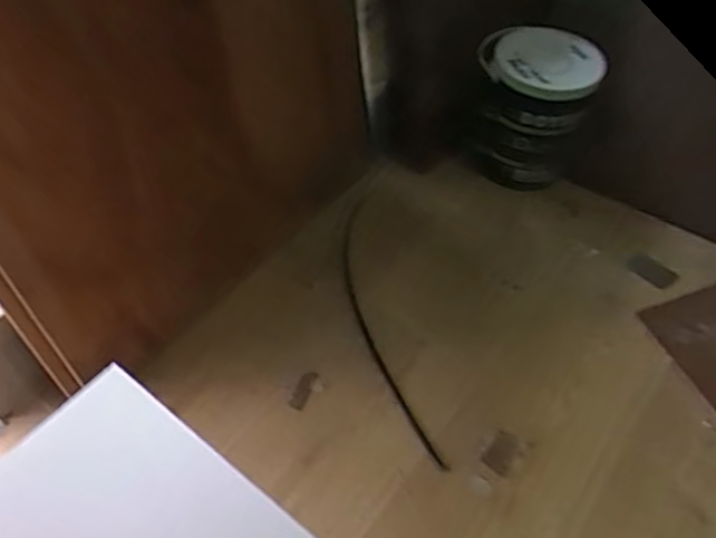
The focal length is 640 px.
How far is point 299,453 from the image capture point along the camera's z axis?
32.18 inches

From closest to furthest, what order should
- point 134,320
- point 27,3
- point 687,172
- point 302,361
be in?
1. point 27,3
2. point 134,320
3. point 302,361
4. point 687,172

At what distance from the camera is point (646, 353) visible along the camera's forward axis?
0.922 meters

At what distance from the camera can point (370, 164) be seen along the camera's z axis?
1134mm

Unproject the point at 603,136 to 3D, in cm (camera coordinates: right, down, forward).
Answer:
(40.2, -21.6, 105.4)

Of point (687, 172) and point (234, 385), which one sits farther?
point (687, 172)

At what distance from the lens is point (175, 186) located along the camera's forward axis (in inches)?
32.89

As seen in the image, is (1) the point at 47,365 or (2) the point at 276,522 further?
(1) the point at 47,365

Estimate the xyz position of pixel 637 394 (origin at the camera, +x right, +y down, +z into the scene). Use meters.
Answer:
(0.384, 0.173, 0.887)

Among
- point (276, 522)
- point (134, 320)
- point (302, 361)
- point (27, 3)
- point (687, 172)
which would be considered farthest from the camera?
point (687, 172)

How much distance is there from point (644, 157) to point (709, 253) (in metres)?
0.194

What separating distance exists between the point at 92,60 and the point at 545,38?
714mm

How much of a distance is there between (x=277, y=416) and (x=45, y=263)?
34.3 cm

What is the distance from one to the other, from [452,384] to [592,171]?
0.500 metres

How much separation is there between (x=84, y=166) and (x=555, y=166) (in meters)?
0.769

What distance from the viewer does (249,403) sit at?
0.860 metres

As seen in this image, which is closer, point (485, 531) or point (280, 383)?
point (485, 531)

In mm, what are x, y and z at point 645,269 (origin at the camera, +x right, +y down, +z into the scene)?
(452, 1, 1014)

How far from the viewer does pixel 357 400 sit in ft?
2.891

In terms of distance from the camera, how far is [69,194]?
71.5cm

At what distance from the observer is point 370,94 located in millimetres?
1165

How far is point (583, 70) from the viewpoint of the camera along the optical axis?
0.970 m

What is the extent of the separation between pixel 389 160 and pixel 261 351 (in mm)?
440
